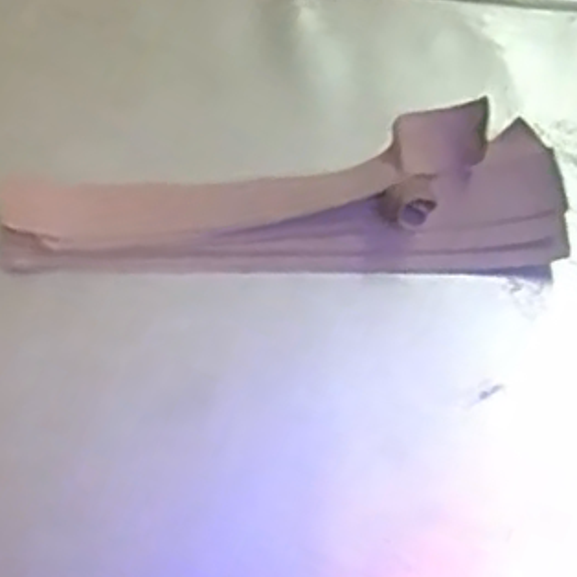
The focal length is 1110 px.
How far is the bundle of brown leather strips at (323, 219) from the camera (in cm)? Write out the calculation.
Edges: (3, 194), (566, 194)
True size ~ 16.6 cm
Size in the image = 566 - 3 = 563 px
Depth = focal length * true size / size in the image = 1110 * 16.6 / 563 = 32.7 cm
